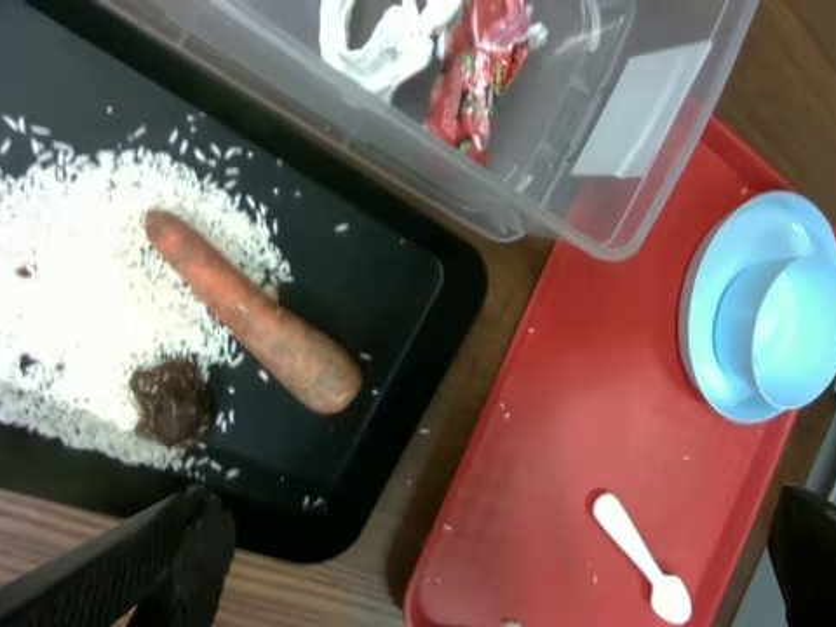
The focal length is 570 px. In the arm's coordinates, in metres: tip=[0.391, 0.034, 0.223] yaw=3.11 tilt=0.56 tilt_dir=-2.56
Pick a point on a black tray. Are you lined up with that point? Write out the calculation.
Black tray: pixel (389, 276)
Spot straight below the gripper: (305, 325)
Error right in the picture ≈ 0.049 m
Error up in the picture ≈ 0.022 m
Picture right, in the arm's axes = (cos(yaw), sin(yaw)) = (cos(3.11), sin(3.11)) = (-1.000, 0.032)
Picture up, in the arm's axes = (-sin(yaw), cos(yaw)) = (-0.032, -1.000)
Move = error right × picture right + error up × picture up = 0.049 × (-1.000, 0.032) + 0.022 × (-0.032, -1.000) = (-0.050, -0.020) m
Target = tip + move = (0.391, 0.034) + (-0.050, -0.020) = (0.341, 0.014) m
Distance to move = √((-0.050)² + (-0.020)²) = 0.054 m
Lined up (within 0.02 m)? 0.054 ≥ 0.02, so no
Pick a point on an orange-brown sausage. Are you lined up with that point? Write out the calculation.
Orange-brown sausage: pixel (312, 366)
Spot straight below the gripper: (305, 325)
Error right in the picture ≈ 0.001 m
Error up in the picture ≈ -0.019 m
Picture right, in the arm's axes = (cos(yaw), sin(yaw)) = (cos(3.11), sin(3.11)) = (-1.000, 0.032)
Picture up, in the arm's axes = (-sin(yaw), cos(yaw)) = (-0.032, -1.000)
Move = error right × picture right + error up × picture up = 0.001 × (-1.000, 0.032) + (-0.019) × (-0.032, -1.000) = (0.000, 0.019) m
Target = tip + move = (0.391, 0.034) + (0.000, 0.019) = (0.391, 0.053) m
Distance to move = √(0.000² + 0.019²) = 0.019 m
Lined up (within 0.02 m)? 0.019 < 0.02, so yes
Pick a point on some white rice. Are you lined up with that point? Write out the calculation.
White rice: pixel (103, 314)
Spot straight below the gripper: (305, 325)
Error right in the picture ≈ -0.087 m
Error up in the picture ≈ 0.007 m
Picture right, in the arm's axes = (cos(yaw), sin(yaw)) = (cos(3.11), sin(3.11)) = (-1.000, 0.032)
Picture up, in the arm's axes = (-sin(yaw), cos(yaw)) = (-0.032, -1.000)
Move = error right × picture right + error up × picture up = -0.087 × (-1.000, 0.032) + 0.007 × (-0.032, -1.000) = (0.087, -0.010) m
Target = tip + move = (0.391, 0.034) + (0.087, -0.010) = (0.478, 0.024) m
Distance to move = √(0.087² + (-0.010)²) = 0.088 m
Lined up (within 0.02 m)? 0.088 ≥ 0.02, so no
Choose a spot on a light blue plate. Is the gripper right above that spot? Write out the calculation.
Light blue plate: pixel (772, 229)
Spot straight below the gripper: (305, 325)
Error right in the picture ≈ 0.361 m
Error up in the picture ≈ 0.053 m
Picture right, in the arm's axes = (cos(yaw), sin(yaw)) = (cos(3.11), sin(3.11)) = (-1.000, 0.032)
Picture up, in the arm's axes = (-sin(yaw), cos(yaw)) = (-0.032, -1.000)
Move = error right × picture right + error up × picture up = 0.361 × (-1.000, 0.032) + 0.053 × (-0.032, -1.000) = (-0.363, -0.041) m
Target = tip + move = (0.391, 0.034) + (-0.363, -0.041) = (0.028, -0.007) m
Distance to move = √((-0.363)² + (-0.041)²) = 0.365 m
Lined up (within 0.02 m)? 0.365 ≥ 0.02, so no
